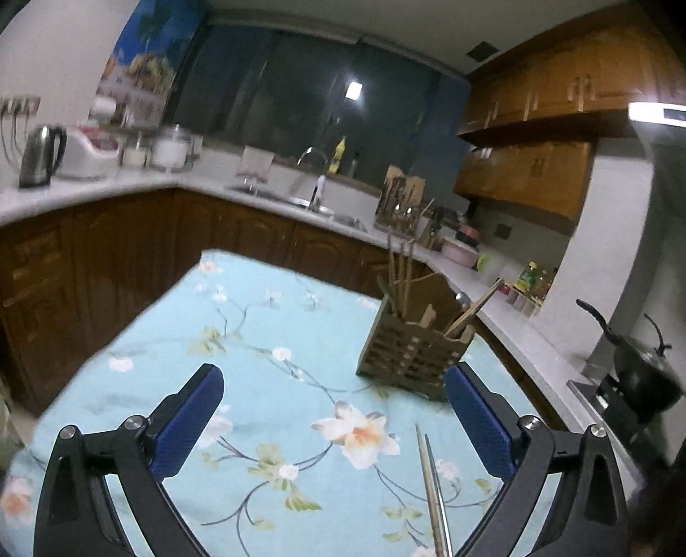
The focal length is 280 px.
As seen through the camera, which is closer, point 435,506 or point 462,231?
point 435,506

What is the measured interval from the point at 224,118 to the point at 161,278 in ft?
4.278

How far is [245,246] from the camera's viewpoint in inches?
54.06

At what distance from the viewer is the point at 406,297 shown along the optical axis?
374 millimetres

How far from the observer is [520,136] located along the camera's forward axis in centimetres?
116.0

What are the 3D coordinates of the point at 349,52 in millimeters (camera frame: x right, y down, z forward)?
(76, -1776, 1633)

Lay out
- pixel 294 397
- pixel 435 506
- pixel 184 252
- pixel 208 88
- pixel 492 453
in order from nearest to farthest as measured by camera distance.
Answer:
pixel 492 453 → pixel 435 506 → pixel 294 397 → pixel 184 252 → pixel 208 88

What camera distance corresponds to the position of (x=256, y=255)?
1392 millimetres

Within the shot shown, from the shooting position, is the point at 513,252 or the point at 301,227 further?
the point at 513,252

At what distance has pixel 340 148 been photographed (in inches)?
67.47

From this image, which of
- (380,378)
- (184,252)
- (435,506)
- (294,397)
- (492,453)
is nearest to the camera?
(492,453)

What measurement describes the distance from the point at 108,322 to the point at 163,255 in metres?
0.535

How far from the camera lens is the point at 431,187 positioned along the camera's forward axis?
1977mm

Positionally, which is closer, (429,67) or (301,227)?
(301,227)

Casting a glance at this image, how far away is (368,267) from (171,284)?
1.153m

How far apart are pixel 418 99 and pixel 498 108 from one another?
29.08 inches

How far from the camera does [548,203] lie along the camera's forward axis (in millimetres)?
922

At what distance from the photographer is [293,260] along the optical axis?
4.629ft

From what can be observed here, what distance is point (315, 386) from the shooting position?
1.171 feet

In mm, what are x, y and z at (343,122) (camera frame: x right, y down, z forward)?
(14, -1158, 1821)

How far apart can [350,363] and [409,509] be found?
10.10 inches

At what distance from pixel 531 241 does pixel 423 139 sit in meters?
1.115

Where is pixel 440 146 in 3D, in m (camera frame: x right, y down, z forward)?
(0.765, -1.034, 1.894)
